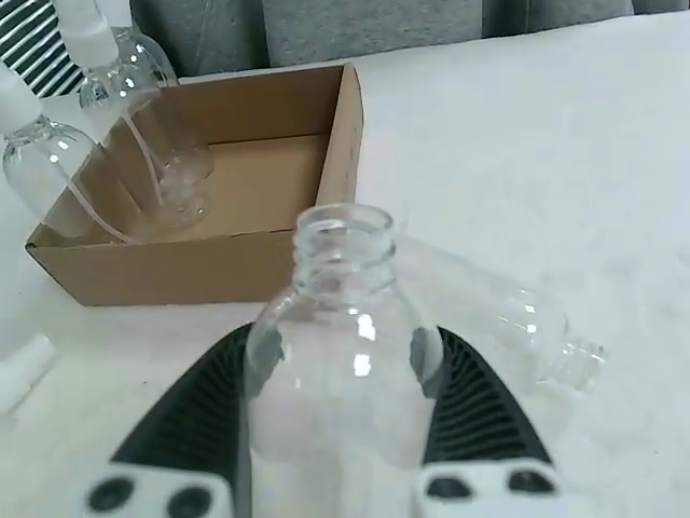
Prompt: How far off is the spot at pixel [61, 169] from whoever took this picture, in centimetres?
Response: 22.6

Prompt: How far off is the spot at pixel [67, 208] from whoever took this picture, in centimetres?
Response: 24.1

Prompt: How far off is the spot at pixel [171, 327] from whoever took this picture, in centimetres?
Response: 25.3

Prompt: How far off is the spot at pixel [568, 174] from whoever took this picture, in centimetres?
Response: 28.5

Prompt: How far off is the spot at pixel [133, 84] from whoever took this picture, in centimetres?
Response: 25.4

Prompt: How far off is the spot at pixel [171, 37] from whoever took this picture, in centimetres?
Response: 46.1

